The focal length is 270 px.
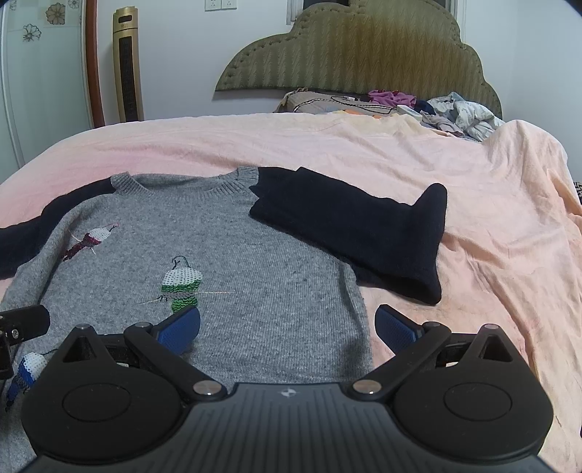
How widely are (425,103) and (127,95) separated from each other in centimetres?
153.5

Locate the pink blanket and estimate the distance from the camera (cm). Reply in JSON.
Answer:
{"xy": [473, 204], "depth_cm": 32.5}

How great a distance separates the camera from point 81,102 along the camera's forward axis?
3.383ft

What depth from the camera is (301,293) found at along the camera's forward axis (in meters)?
0.198

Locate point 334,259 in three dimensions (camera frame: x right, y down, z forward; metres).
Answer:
(0.038, 0.013, 0.222)

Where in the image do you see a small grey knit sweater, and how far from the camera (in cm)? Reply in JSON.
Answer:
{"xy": [255, 269], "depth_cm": 20.7}

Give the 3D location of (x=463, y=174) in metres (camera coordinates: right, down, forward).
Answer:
(0.320, -0.129, 0.411)

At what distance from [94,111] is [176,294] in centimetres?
161.9

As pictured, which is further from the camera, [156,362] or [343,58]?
[343,58]

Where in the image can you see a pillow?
[418, 109]

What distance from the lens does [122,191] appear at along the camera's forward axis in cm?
27.9

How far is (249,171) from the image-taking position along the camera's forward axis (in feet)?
1.127

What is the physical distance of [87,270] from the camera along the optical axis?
0.193 m

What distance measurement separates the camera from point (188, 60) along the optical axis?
1.124 metres

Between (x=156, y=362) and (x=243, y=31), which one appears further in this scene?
(x=243, y=31)

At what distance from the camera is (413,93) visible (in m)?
1.339

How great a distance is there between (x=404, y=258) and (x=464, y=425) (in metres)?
0.191

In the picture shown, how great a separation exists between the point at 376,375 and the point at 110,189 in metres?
0.348

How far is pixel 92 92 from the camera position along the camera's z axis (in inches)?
41.69

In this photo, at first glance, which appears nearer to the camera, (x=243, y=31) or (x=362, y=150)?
(x=362, y=150)
